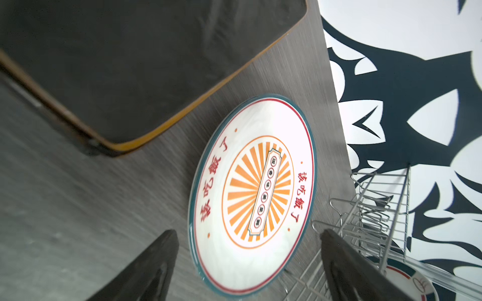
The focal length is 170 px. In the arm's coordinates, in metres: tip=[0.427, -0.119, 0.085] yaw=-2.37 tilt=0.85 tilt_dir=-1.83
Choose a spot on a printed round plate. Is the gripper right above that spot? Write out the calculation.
Printed round plate: at (253, 198)
Where the gripper would land: (198, 210)
Error right in the picture ≈ 0.074 m
Error up in the picture ≈ -0.013 m (measured in the arm's xy plane; from this camera angle, the point appears above the landing spot)
Picture right, in the arm's axes = (cos(yaw), sin(yaw)) = (cos(-2.37), sin(-2.37)) = (-0.717, -0.697)
Picture up, in the arm's axes = (-sin(yaw), cos(yaw)) = (0.697, -0.717)
Move = error right × picture right + error up × picture up = 0.074 × (-0.717, -0.697) + (-0.013) × (0.697, -0.717) = (-0.062, -0.042) m
New position = tip + move = (0.427, -0.119) + (-0.062, -0.042) = (0.365, -0.161) m
Distance to move = √((-0.062)² + (-0.042)²) = 0.075 m
Lined up (within 0.02 m)? 0.075 ≥ 0.02, so no
